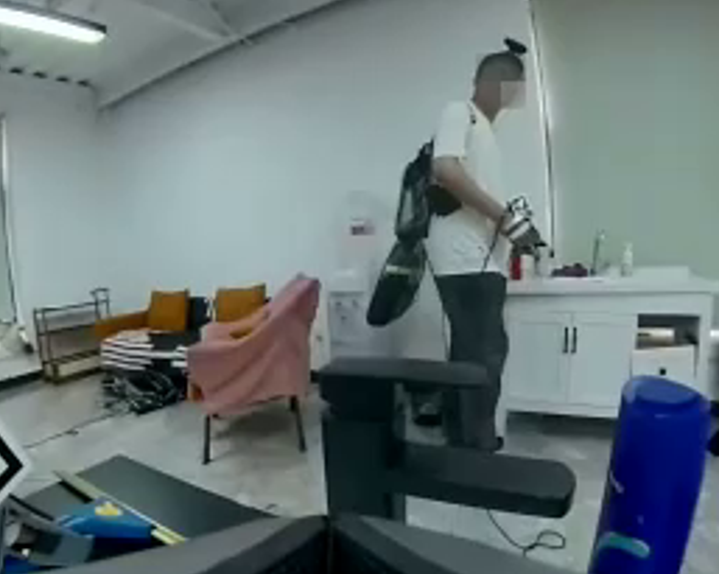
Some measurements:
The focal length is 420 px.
Question: does the spot at pixel column 68, row 200 sit closer to the lens than the spot at pixel column 457, row 26 does
Return a boolean.
Answer: False

Question: The spot at pixel column 544, row 320 vs the spot at pixel column 258, row 133, which is nearer the lens?
Answer: The closer one is the spot at pixel column 544, row 320.

Question: So how far away from us is the spot at pixel column 46, row 368 in this picture?
Answer: 2.95 m or so.

Question: Of the spot at pixel column 362, row 91 and the spot at pixel column 96, row 149, which sits deeper in the scene?
Answer: The farther one is the spot at pixel column 96, row 149.

